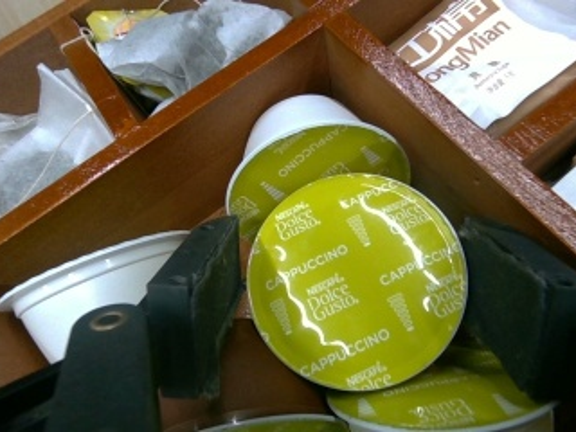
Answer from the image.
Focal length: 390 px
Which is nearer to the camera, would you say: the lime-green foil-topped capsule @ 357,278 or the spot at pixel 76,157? the lime-green foil-topped capsule @ 357,278
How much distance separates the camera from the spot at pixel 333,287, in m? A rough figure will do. approx. 0.09 metres
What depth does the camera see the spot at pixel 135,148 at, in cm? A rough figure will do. approx. 11 centimetres
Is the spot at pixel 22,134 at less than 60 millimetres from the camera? no
